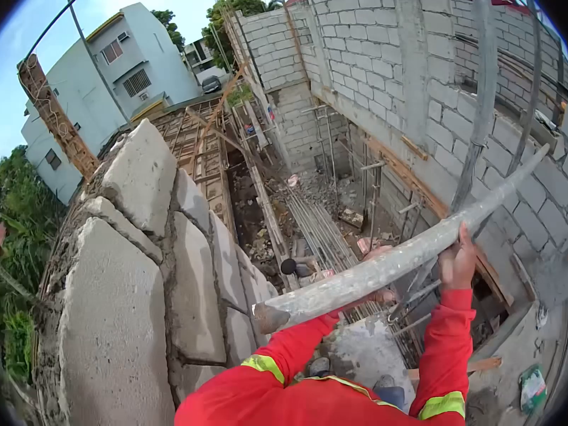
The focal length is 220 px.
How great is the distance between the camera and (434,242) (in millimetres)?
302

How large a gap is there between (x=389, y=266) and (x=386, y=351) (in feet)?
3.79

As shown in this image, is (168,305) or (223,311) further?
(223,311)

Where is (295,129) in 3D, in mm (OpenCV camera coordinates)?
(306, -2248, 5533)

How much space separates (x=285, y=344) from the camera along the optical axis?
12.61 inches

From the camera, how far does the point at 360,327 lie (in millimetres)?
1140

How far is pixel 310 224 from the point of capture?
580.5cm

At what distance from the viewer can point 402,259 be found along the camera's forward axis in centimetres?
28.9

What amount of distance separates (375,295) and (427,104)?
2.11 m

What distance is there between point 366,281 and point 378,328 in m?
1.15

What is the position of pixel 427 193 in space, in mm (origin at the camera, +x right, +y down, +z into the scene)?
(1716, -243, 2188)

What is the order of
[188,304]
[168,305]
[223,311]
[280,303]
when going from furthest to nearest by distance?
1. [223,311]
2. [188,304]
3. [168,305]
4. [280,303]

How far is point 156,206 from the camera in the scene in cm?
45.2

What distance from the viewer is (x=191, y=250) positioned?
539 mm

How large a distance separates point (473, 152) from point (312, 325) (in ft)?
1.84

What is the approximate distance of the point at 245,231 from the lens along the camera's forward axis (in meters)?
6.47

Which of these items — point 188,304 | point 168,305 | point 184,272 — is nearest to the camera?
point 168,305

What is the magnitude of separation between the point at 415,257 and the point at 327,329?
20.5 centimetres

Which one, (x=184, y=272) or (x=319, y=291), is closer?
(x=319, y=291)

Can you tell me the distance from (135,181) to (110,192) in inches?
3.84

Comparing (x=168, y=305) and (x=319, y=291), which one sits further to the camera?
(x=168, y=305)

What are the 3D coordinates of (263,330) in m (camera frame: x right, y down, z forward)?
(-0.026, 0.158, 0.262)

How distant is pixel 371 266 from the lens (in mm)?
291
